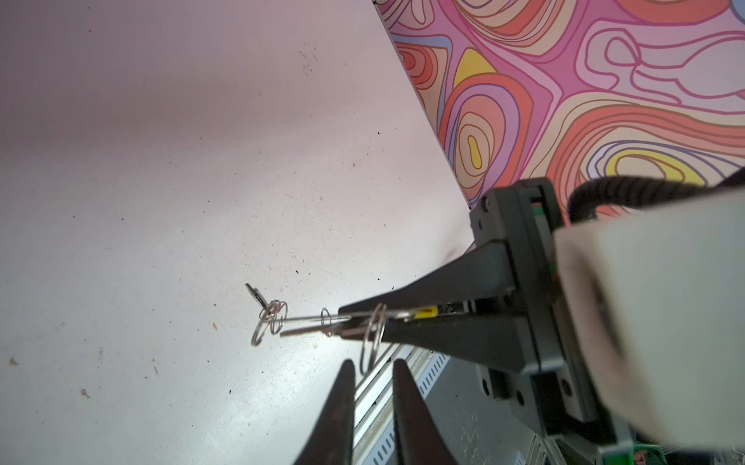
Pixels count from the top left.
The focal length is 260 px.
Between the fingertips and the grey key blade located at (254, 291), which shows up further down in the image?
the fingertips
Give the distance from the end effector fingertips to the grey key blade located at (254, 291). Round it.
13 in
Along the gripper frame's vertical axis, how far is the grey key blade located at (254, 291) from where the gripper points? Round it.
down 6 in
